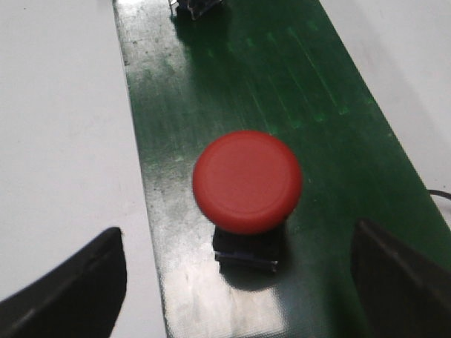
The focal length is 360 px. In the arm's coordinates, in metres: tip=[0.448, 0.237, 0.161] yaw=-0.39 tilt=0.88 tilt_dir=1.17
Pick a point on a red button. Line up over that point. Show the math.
Red button: at (246, 174)
Going straight down, the gripper lands at: (243, 289)
Gap right in the image ≈ 0.002 m
Gap up in the image ≈ 0.028 m
Image right, in the arm's axes = (cos(yaw), sin(yaw)) = (cos(-0.39), sin(-0.39)) = (0.925, -0.380)
Image up, in the arm's axes = (-sin(yaw), cos(yaw)) = (0.380, 0.925)
Move = gap right * image right + gap up * image up = 0.002 * (0.925, -0.380) + 0.028 * (0.380, 0.925) = (0.012, 0.025) m
Goal = tip + move = (0.448, 0.237) + (0.012, 0.025) = (0.460, 0.262) m
Length of the move = sqrt(0.012^2 + 0.025^2) = 0.028 m
Lined up already (within 0.02 m)? 0.028 >= 0.02, so no
